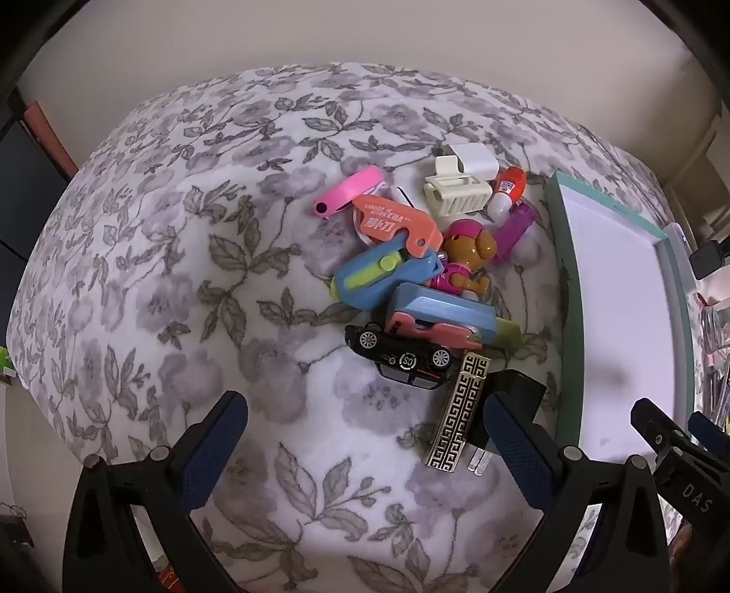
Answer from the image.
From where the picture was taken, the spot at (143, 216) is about 24 cm away.
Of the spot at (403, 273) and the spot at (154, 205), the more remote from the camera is the spot at (154, 205).
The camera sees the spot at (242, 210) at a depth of 23 cm.
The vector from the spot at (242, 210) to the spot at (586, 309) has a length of 33 cm.
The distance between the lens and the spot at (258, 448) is 17 cm.
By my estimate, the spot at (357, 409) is 18 cm from the camera.
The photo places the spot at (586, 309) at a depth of 20 cm.
